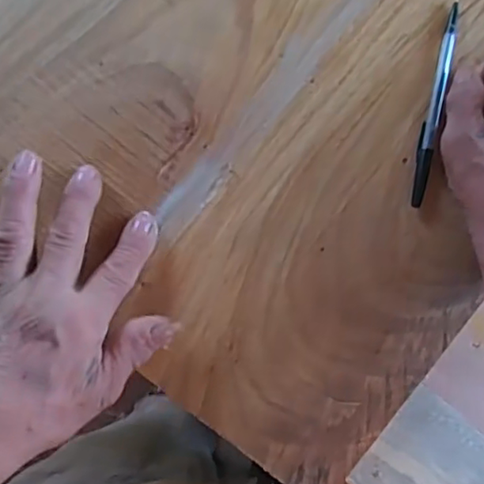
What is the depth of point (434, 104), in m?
0.438
